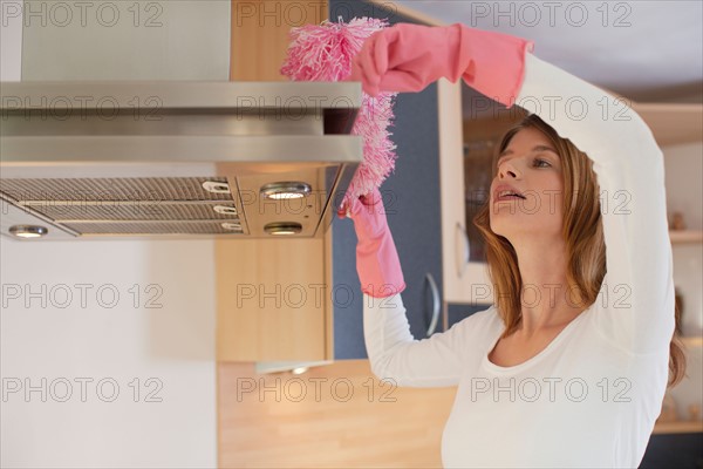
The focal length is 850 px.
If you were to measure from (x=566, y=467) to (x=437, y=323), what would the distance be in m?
1.05

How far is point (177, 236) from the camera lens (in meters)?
1.37

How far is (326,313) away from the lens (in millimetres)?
1879

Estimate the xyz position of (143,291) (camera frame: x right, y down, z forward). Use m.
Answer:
(-0.47, 0.13, 1.93)

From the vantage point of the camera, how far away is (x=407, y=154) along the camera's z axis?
2.18 metres

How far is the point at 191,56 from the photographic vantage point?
1.01m

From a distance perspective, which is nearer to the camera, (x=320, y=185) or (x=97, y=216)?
(x=320, y=185)

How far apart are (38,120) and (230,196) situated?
25 cm

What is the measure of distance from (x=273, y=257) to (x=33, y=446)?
25.7 inches

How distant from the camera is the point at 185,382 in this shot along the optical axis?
77.3 inches

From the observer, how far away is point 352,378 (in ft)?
7.84

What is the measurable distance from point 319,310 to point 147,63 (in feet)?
3.21

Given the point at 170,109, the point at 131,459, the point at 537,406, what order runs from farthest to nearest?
the point at 131,459, the point at 537,406, the point at 170,109

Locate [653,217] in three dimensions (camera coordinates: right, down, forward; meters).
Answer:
(0.36, -0.02, 1.01)

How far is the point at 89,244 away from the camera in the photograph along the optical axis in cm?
189

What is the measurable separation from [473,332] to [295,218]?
0.49 m

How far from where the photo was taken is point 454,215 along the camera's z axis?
232 cm

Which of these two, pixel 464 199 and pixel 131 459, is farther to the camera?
pixel 464 199

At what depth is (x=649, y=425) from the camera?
1.22 meters

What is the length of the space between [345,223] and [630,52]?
1357 millimetres

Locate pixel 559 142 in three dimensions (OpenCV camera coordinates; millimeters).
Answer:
(312, -138, 1273)

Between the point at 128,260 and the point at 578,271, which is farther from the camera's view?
the point at 128,260

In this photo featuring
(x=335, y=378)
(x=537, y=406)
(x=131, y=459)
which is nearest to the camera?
(x=537, y=406)
